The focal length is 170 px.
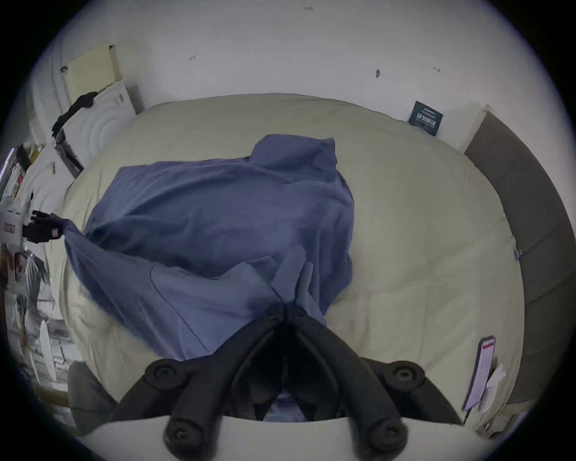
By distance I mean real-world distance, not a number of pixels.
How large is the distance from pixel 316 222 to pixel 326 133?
312 mm

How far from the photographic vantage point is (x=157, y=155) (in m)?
0.37

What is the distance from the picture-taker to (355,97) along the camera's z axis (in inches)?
24.02

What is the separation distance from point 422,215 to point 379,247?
0.467 ft

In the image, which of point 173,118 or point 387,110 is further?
point 387,110

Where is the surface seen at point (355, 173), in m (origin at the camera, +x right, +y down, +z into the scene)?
(0.140, -0.119, 0.325)

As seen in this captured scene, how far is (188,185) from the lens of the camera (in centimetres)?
27.4

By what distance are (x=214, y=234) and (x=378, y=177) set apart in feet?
1.11

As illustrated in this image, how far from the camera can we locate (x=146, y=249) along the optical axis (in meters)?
0.23

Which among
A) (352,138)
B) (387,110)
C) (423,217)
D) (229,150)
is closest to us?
(423,217)

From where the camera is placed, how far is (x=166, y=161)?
1.151 feet

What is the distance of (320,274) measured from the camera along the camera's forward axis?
210mm

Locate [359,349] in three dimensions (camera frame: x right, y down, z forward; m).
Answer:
(0.091, 0.151, 0.171)

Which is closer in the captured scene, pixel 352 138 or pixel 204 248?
pixel 204 248

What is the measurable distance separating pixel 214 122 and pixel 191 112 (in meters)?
0.26

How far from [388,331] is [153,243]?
38.8 centimetres

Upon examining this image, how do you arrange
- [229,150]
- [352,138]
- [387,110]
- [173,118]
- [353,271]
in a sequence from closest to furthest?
[353,271] < [229,150] < [352,138] < [173,118] < [387,110]

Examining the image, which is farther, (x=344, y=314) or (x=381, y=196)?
(x=381, y=196)

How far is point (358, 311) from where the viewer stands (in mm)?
196

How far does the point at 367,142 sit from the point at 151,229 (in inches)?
21.53

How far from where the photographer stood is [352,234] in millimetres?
252

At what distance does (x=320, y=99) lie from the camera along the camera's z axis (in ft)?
1.97

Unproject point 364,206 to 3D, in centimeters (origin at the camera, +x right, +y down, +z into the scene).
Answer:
(13.6, -4.3, 28.1)
